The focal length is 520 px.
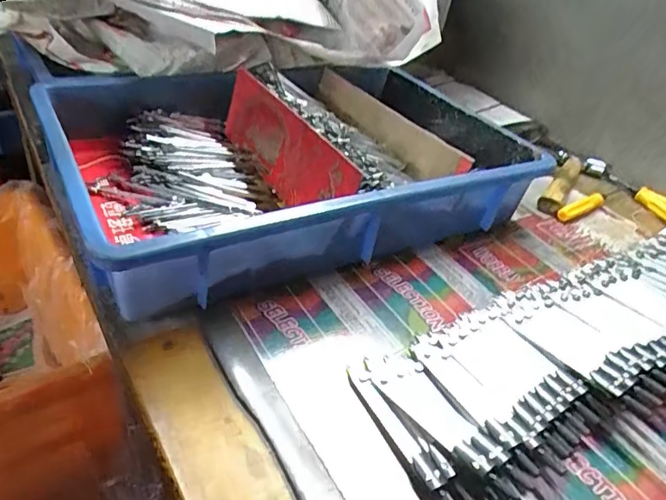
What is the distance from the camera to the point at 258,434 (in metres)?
0.315

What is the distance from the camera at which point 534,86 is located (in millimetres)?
731

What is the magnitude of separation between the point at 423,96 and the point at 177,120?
0.287 m

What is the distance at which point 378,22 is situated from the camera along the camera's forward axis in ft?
2.012

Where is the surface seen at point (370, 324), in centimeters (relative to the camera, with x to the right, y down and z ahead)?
(2.9, 5.8, 40.7)

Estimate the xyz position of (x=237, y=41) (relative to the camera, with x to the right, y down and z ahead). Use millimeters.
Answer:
(-98, -212, 528)

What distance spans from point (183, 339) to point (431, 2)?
1.492 feet

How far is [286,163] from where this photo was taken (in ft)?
1.610

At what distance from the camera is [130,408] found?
1.696ft

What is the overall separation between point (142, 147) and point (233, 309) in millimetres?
210

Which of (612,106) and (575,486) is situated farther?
(612,106)

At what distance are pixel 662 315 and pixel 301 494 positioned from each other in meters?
0.322

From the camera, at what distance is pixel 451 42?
0.757 metres

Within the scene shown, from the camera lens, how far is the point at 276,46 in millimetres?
586

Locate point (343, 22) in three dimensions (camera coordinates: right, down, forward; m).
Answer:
(0.012, -0.272, 0.626)

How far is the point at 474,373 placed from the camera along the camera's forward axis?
1.203ft

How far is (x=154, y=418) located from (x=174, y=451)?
0.080 ft

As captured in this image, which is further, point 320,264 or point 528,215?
point 528,215

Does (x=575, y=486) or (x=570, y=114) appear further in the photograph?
(x=570, y=114)

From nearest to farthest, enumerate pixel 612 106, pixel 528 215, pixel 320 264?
pixel 320 264, pixel 528 215, pixel 612 106

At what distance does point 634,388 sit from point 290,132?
33.0cm

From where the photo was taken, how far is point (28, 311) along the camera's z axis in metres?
0.758

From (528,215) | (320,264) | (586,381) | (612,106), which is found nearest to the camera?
(586,381)
